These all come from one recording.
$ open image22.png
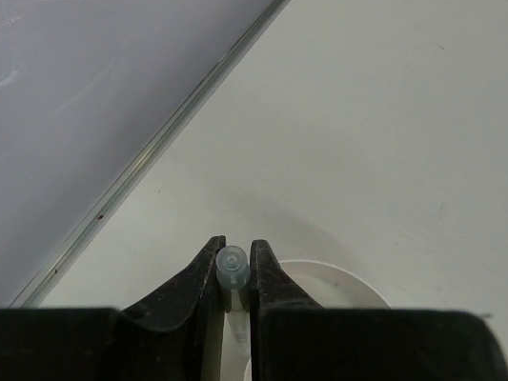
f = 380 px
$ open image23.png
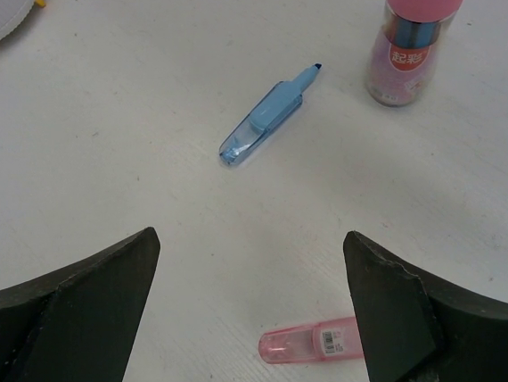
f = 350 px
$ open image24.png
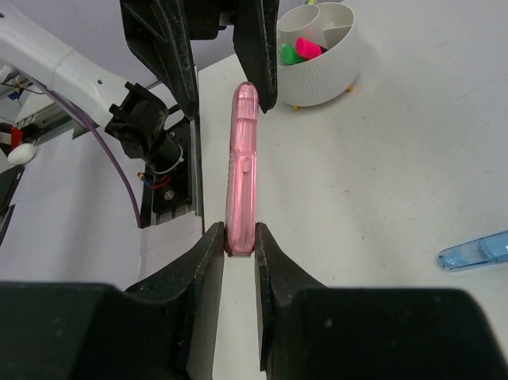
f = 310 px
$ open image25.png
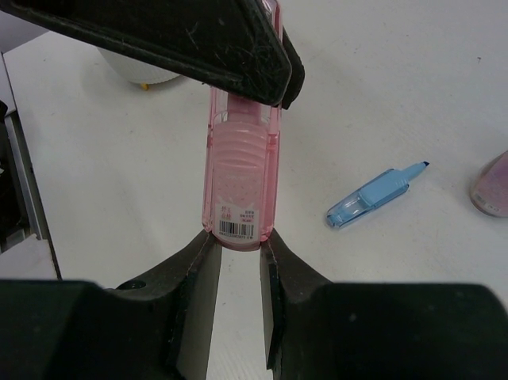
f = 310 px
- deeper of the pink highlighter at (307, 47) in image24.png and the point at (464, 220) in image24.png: The pink highlighter at (307, 47) in image24.png.
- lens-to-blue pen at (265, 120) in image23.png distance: 28 centimetres.
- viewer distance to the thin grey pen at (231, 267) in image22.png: 11 centimetres.
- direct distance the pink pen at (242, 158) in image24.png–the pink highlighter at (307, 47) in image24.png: 31 centimetres.
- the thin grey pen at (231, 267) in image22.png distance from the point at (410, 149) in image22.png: 30 centimetres.
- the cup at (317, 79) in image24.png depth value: 43 centimetres.
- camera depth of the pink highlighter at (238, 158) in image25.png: 12 centimetres.
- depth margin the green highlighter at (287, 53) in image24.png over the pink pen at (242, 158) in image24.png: 27 centimetres.
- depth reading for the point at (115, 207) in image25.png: 35 centimetres.
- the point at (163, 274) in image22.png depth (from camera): 35 centimetres.
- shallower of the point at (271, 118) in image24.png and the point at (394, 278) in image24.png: The point at (394, 278) in image24.png.
